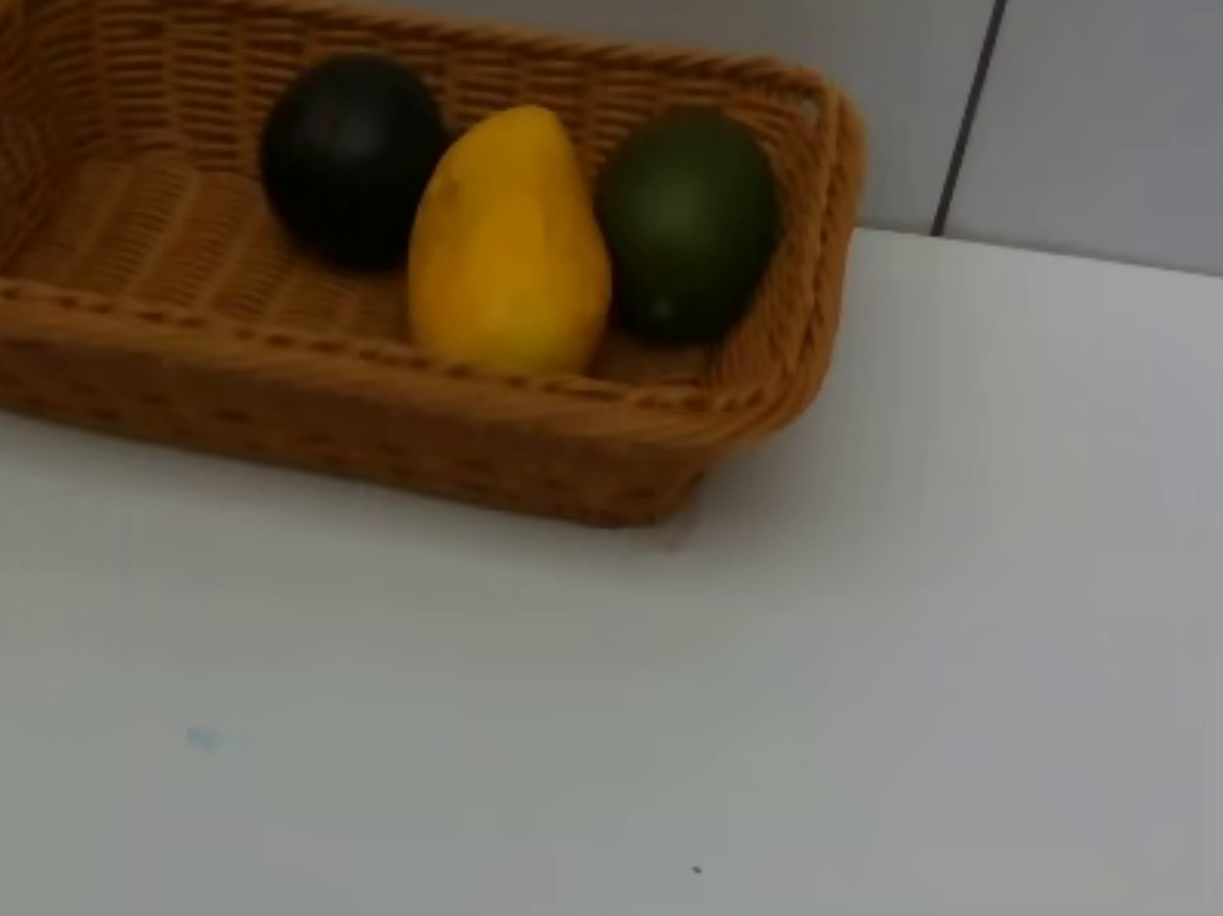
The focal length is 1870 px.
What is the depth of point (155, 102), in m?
0.68
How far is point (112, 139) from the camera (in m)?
0.69
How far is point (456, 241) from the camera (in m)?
0.56
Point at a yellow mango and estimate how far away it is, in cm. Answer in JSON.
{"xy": [505, 256], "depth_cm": 55.6}
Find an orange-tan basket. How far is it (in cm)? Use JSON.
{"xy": [47, 204], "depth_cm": 66.0}
